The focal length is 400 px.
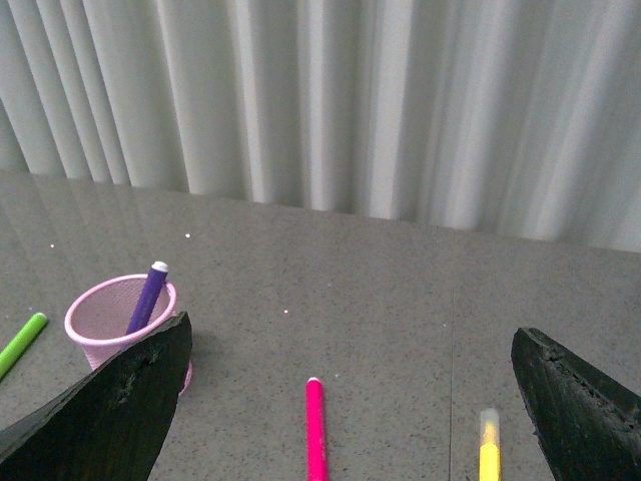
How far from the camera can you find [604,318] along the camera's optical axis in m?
0.47

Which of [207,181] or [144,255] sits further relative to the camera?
[207,181]

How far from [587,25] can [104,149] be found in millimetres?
817

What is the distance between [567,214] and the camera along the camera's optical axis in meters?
0.60

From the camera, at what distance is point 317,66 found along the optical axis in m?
0.60

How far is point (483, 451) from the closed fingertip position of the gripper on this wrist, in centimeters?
29.2

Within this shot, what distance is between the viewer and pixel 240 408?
1.193ft

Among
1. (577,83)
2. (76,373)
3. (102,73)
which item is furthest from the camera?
(102,73)

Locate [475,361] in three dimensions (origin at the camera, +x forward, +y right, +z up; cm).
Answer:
(41.1, 16.0, -12.0)

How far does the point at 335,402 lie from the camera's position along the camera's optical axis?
1.208 ft

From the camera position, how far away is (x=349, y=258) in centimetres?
57.9

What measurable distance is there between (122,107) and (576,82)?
719mm

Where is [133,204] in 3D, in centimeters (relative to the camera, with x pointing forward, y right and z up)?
(73.4, -34.5, 7.5)

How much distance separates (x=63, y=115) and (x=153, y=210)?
0.948 ft

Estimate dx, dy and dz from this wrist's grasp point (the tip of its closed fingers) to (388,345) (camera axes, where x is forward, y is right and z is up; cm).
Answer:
(33.0, 6.5, -8.5)

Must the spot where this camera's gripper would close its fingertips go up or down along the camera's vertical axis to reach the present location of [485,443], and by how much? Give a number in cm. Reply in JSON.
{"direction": "down", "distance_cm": 14.2}

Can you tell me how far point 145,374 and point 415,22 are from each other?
0.58 meters

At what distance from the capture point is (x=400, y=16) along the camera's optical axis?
53.6cm

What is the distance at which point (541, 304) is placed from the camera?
19.21 inches

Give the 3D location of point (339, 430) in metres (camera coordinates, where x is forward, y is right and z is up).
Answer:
(0.345, 0.016, -0.161)

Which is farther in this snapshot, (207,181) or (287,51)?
(207,181)

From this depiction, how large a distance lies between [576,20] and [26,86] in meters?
0.94

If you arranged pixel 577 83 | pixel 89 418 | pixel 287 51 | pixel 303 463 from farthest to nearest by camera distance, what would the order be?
pixel 287 51
pixel 577 83
pixel 303 463
pixel 89 418

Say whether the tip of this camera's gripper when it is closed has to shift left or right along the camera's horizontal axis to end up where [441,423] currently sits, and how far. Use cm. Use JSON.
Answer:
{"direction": "right", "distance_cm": 9.8}

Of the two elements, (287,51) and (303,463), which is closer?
(303,463)

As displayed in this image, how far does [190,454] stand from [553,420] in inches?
12.54

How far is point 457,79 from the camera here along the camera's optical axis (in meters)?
0.58
